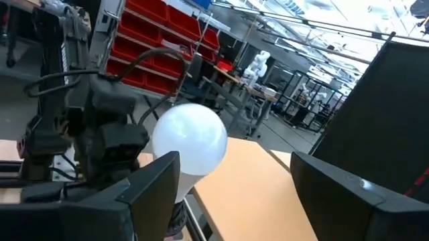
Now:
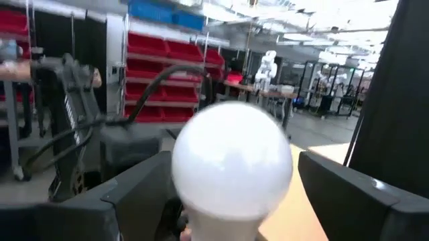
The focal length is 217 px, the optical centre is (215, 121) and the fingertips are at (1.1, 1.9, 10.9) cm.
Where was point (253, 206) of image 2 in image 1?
[199, 169]
